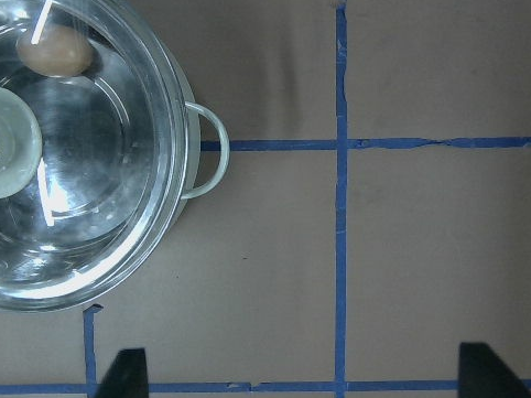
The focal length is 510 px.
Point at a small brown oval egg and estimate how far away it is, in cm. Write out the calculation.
Location: (62, 53)
Opposite edges: (17, 51), (91, 51)
Size in the image = 91 - 17 = 74 px
True size ≈ 5.8 cm
Depth = focal length · true size / size in the image = 510 · 5.8 / 74 = 40.0 cm
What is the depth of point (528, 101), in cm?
47.8
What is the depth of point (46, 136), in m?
0.43
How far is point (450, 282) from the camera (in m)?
0.49
